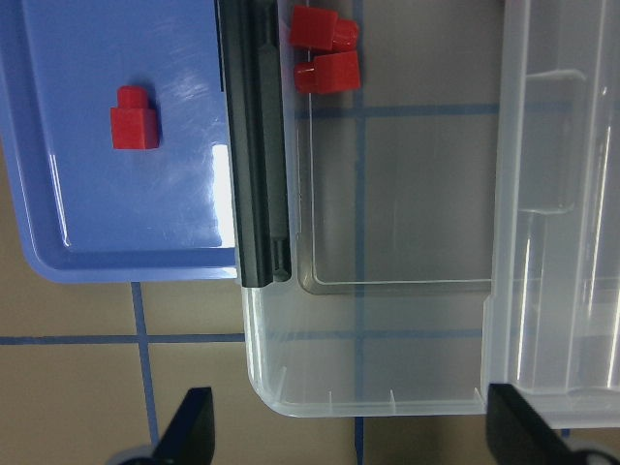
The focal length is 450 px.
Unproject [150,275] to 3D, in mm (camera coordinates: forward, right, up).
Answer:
(449, -162, -41)

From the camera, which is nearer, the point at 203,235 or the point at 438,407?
the point at 438,407

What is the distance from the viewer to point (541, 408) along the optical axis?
0.378 m

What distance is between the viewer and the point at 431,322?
19.10 inches

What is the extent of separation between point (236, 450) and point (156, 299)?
0.682 feet

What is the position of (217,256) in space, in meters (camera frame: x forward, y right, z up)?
(0.460, -0.097, -0.022)

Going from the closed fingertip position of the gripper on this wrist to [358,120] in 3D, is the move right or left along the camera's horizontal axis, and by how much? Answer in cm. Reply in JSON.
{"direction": "right", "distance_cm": 3.2}

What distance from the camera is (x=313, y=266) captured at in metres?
0.472

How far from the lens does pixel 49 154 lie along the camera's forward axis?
0.446 metres

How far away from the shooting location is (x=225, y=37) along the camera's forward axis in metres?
0.254

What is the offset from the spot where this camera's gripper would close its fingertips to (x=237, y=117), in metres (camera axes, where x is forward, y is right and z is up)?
(0.103, -0.056, 0.126)

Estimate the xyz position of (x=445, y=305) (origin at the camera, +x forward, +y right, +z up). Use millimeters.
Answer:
(480, 142, -76)

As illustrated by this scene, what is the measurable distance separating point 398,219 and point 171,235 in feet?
0.768

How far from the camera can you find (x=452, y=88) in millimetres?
427

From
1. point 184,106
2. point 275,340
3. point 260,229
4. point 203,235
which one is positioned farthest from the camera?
point 203,235

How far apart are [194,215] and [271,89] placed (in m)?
0.227

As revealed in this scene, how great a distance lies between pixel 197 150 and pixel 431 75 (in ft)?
0.778

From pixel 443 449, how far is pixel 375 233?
277 mm

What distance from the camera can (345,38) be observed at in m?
0.385

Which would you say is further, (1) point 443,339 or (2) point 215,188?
(1) point 443,339

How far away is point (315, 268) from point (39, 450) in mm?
405

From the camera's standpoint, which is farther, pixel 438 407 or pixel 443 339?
pixel 443 339

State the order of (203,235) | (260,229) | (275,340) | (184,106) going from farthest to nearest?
(203,235) > (184,106) > (275,340) > (260,229)

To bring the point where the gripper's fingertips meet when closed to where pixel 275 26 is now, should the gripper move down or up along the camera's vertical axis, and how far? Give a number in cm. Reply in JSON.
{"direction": "up", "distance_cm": 17.8}

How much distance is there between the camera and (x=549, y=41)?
41.4cm

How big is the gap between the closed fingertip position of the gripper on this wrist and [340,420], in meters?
0.394

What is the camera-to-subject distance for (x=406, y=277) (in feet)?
1.554
